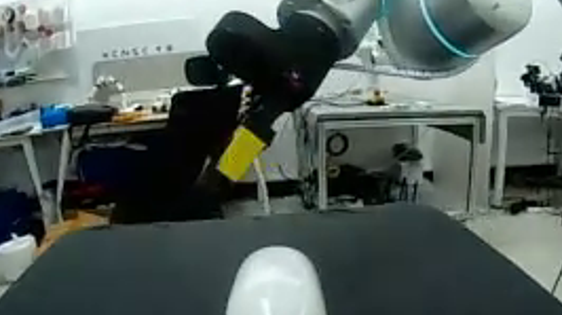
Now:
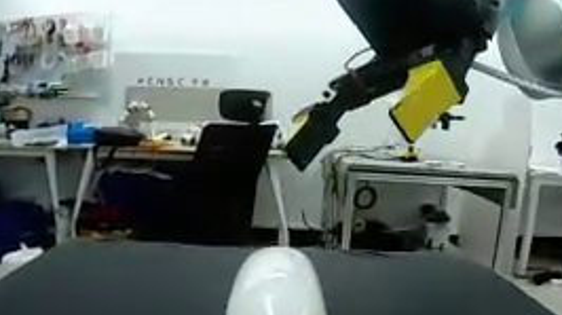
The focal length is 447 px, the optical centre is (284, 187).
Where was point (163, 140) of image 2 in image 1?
[135, 111]
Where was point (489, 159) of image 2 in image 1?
[454, 96]
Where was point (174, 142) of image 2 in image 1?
[146, 112]
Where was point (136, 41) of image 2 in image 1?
[96, 17]
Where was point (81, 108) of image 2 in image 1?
[51, 91]
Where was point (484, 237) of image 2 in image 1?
[458, 171]
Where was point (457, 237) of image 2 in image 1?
[431, 173]
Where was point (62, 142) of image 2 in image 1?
[37, 128]
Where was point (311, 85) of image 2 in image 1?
hidden
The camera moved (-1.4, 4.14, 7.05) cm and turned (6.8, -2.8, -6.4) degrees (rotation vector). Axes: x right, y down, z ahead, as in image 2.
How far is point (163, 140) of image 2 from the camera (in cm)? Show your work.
Match in image 1: (135, 111)
Lens distortion: too large to triangulate
Depth by eye: about 268.8 cm
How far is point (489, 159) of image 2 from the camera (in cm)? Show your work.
Match in image 1: (454, 96)
Lens distortion: too large to triangulate
Depth by eye: about 288.8 cm
